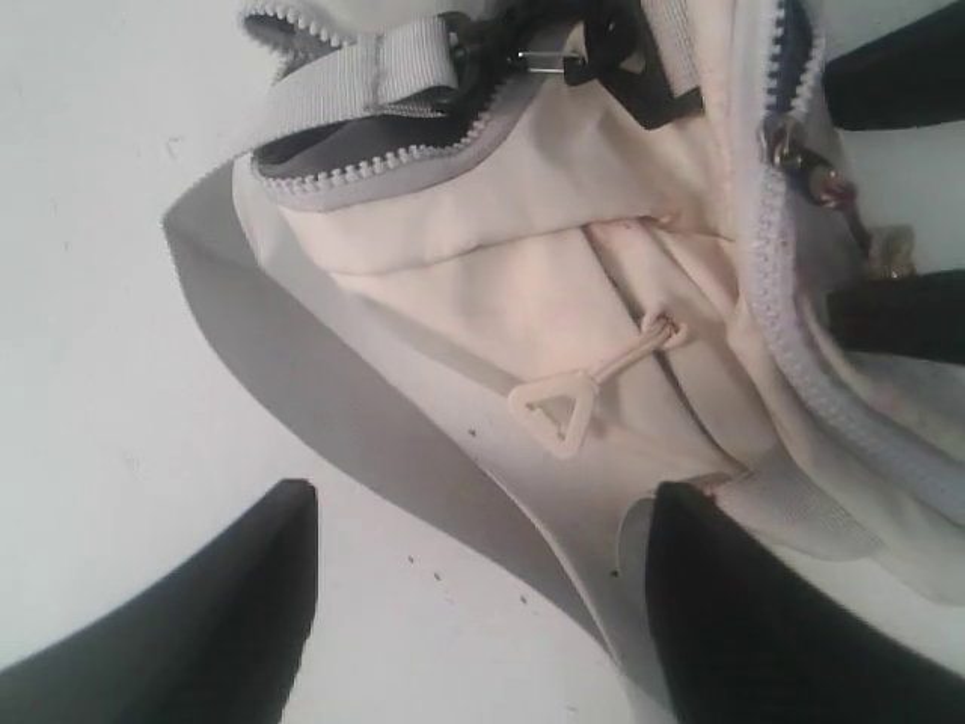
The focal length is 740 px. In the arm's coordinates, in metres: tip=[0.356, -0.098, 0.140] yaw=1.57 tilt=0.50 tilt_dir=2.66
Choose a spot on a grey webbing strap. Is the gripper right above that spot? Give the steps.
Grey webbing strap: at (332, 392)
Where the gripper would land: (384, 454)
Offset right in the image ≈ -0.017 m
Offset up in the image ≈ 0.021 m
Image right, in the arm's axes = (cos(yaw), sin(yaw)) = (cos(1.57), sin(1.57)) = (0.001, 1.000)
Image up, in the arm's axes = (-sin(yaw), cos(yaw)) = (-1.000, 0.001)
Move = offset right × image right + offset up × image up = -0.017 × (0.001, 1.000) + 0.021 × (-1.000, 0.001) = (-0.021, -0.017) m
Target = tip + move = (0.356, -0.098) + (-0.021, -0.017) = (0.335, -0.115) m
Length of the move = √((-0.021)² + (-0.017)²) = 0.027 m
Lined up (within 0.02 m)? 0.027 ≥ 0.02, so no
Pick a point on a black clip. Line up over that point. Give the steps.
Black clip: at (603, 61)
Where the gripper would land: (384, 454)
Offset right in the image ≈ 0.046 m
Offset up in the image ≈ 0.107 m
Image right, in the arm's axes = (cos(yaw), sin(yaw)) = (cos(1.57), sin(1.57)) = (0.001, 1.000)
Image up, in the arm's axes = (-sin(yaw), cos(yaw)) = (-1.000, 0.001)
Move = offset right × image right + offset up × image up = 0.046 × (0.001, 1.000) + 0.107 × (-1.000, 0.001) = (-0.107, 0.046) m
Target = tip + move = (0.356, -0.098) + (-0.107, 0.046) = (0.249, -0.052) m
Length of the move = √((-0.107)² + 0.046²) = 0.116 m
Already lined up (within 0.02 m)? 0.116 ≥ 0.02, so no
